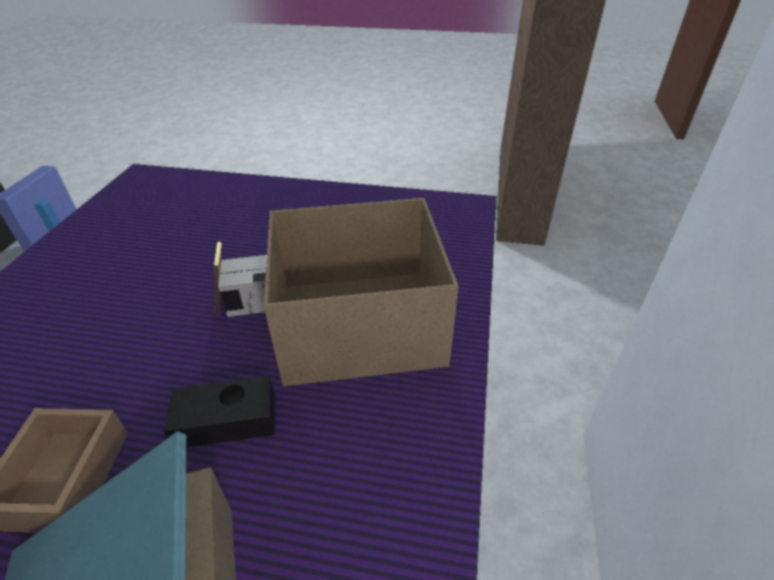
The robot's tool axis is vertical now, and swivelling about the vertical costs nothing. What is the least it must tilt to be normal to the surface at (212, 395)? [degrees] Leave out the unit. 1
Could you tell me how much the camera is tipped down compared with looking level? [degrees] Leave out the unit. 41
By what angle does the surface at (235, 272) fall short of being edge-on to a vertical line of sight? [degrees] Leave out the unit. 90
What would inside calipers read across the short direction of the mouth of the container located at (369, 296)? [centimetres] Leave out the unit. 17.7
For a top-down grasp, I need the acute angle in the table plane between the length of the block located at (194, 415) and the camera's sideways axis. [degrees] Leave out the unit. 9
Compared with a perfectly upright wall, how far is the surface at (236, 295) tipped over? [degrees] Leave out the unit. 0
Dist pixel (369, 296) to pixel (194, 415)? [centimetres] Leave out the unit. 22.6
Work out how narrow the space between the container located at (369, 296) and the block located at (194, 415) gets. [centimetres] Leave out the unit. 1.4
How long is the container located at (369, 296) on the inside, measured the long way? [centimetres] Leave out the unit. 19.9
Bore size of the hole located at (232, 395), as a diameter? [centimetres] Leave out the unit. 2.8
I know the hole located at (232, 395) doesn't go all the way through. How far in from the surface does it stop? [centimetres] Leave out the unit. 1.1
